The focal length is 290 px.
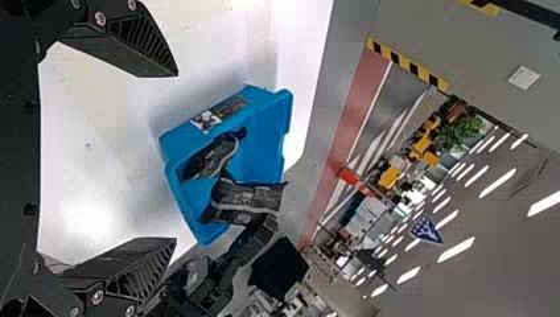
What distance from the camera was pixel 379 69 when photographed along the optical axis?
3.306 m

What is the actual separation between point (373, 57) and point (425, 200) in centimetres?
638.9

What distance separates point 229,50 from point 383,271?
7.861m

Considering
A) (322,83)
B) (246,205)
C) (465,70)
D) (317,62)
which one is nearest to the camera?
(246,205)

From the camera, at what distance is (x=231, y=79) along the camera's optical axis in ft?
1.495

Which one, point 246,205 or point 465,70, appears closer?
point 246,205

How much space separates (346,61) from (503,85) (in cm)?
119.2

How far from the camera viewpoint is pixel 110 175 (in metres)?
0.394

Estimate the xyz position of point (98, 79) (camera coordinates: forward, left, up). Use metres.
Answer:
(0.306, 0.196, 0.084)

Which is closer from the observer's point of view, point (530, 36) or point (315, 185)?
point (530, 36)

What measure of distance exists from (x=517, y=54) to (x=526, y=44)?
0.074 m

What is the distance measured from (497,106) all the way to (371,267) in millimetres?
5759

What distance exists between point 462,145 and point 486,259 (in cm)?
489.8

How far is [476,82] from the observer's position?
208.5 cm

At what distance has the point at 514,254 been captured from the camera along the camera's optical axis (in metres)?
3.911

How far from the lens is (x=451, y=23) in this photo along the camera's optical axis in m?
1.987

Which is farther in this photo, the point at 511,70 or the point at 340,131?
the point at 340,131

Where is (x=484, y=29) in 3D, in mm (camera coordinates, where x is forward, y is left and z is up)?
(1872, -1348, 847)

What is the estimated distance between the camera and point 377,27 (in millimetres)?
2407

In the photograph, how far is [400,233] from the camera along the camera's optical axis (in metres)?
7.597

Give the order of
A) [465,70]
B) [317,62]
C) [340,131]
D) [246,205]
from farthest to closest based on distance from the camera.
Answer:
[340,131], [465,70], [317,62], [246,205]

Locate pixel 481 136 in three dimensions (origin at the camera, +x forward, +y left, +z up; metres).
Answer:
(8.220, -5.832, 0.602)

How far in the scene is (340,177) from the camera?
5.247 meters
